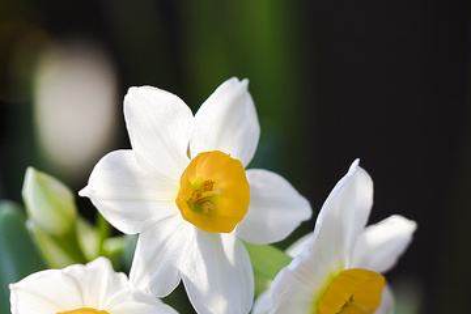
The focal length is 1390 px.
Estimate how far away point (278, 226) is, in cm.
21.0
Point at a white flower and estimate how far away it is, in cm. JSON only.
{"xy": [195, 196], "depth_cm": 20.8}
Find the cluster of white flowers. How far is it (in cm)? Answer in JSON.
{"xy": [209, 259], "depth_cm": 20.7}
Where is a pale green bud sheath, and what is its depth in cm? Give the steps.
Position in the image: (49, 203)
Edge pixels: (26, 169), (67, 232)
Size in pixels = sqrt((67 - 26)^2 + (232 - 169)^2) = 75 px
Actual size ≈ 1.3 cm
Depth = focal length * actual size / size in pixels = 1390 * 1.3 / 75 = 24.1 cm
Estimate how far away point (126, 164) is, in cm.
20.8
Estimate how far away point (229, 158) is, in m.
0.207
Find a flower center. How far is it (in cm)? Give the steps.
Position in the image: (213, 192)
Edge pixels: (213, 151), (213, 232)
Size in pixels = 232 - 151 = 81 px
Actual size ≈ 1.2 cm
Depth = focal length * actual size / size in pixels = 1390 * 1.2 / 81 = 20.6 cm
